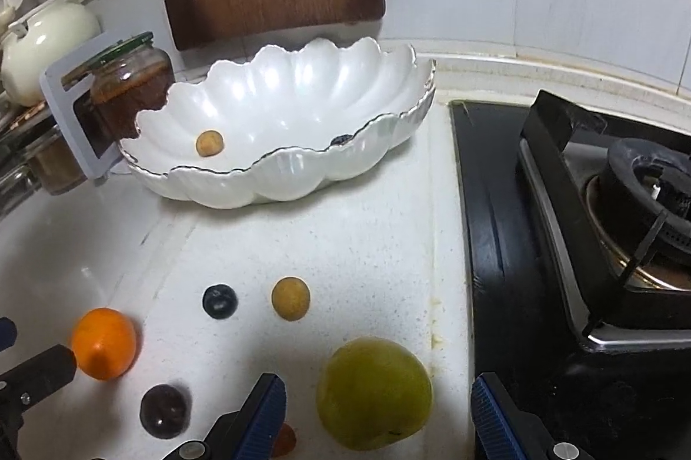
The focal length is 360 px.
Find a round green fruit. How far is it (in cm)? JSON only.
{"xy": [374, 389], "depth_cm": 12.9}
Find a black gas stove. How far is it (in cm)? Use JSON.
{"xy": [645, 307], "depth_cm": 14.0}
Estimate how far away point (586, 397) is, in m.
0.155
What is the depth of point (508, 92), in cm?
38.1
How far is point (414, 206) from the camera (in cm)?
25.7
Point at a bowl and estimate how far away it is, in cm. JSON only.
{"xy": [306, 119], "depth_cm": 34.9}
